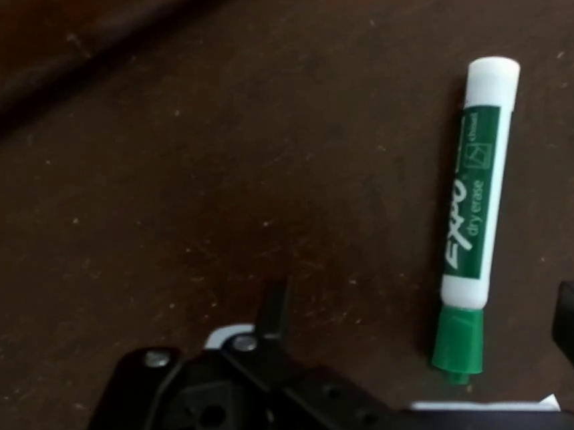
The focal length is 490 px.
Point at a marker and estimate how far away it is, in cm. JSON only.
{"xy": [476, 195], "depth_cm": 17.9}
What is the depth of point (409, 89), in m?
0.19
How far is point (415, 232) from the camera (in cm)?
19.3
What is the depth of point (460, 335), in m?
0.18
